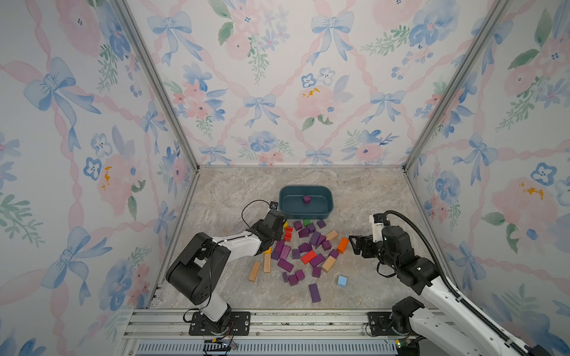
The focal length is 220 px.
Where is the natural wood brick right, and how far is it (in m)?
(333, 234), 0.963 m
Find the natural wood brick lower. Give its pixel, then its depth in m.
(329, 263), 0.874 m
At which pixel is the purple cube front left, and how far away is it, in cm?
(293, 280), 83.9 cm
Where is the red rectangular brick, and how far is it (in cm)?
(306, 258), 89.9 cm
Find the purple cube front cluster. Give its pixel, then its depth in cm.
(300, 274), 84.3 cm
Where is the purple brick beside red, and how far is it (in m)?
(315, 262), 0.895 m
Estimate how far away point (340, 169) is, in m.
1.224
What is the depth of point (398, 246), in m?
0.597
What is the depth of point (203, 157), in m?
1.223
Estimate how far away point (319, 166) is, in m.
1.247
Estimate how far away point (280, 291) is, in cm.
82.5
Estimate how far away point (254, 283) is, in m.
0.845
